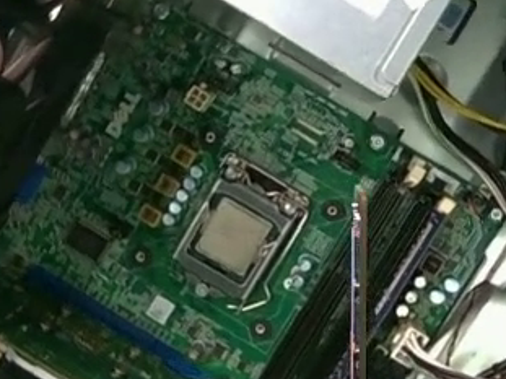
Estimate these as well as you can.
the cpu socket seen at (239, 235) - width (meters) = 0.048
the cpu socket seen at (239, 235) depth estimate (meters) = 0.338
